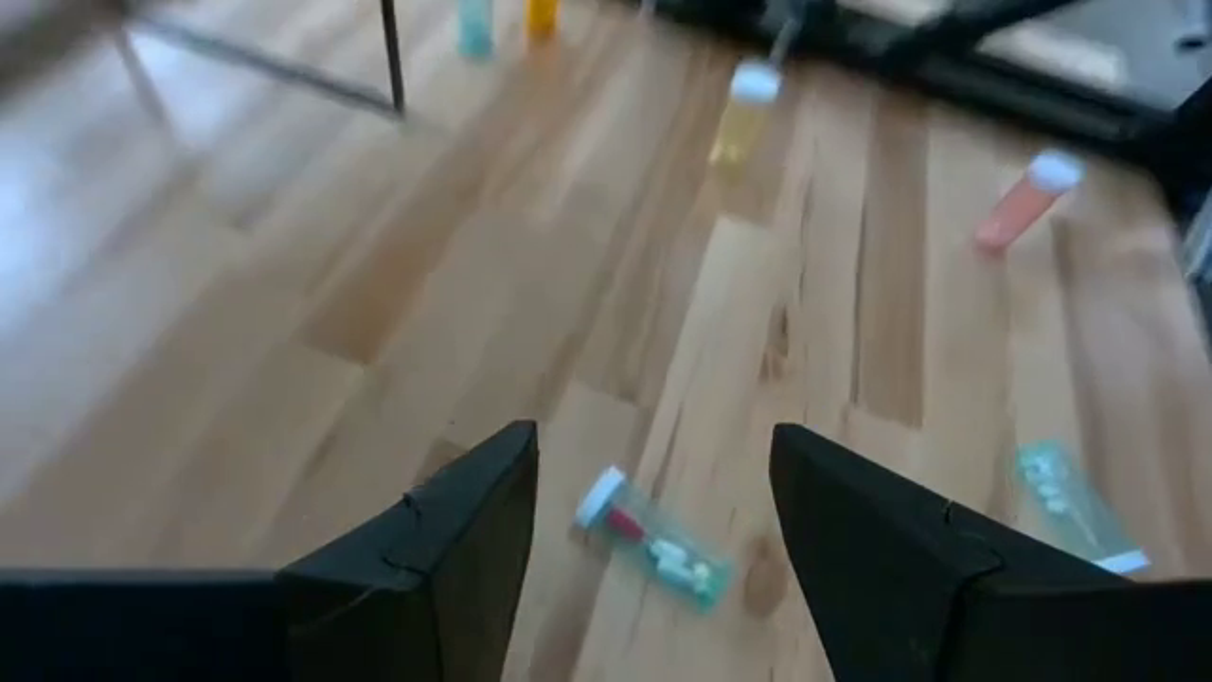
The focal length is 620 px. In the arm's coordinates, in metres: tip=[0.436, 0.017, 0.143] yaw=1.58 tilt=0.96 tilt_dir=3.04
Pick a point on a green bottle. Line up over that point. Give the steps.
Green bottle: pixel (652, 540)
Going straight down, the gripper lands at: (574, 621)
Gap right in the image ~ 0.030 m
Gap up in the image ~ 0.031 m
Image right, in the arm's axes = (cos(yaw), sin(yaw)) = (cos(1.58), sin(1.58)) = (-0.009, 1.000)
Image up, in the arm's axes = (-sin(yaw), cos(yaw)) = (-1.000, -0.009)
Move = gap right * image right + gap up * image up = 0.030 * (-0.009, 1.000) + 0.031 * (-1.000, -0.009) = (-0.031, 0.030) m
Target = tip + move = (0.436, 0.017) + (-0.031, 0.030) = (0.405, 0.047) m
Distance to move = sqrt((-0.031)**2 + 0.030**2) = 0.043 m
Already lined up (within 0.02 m)? 0.043 >= 0.02, so no
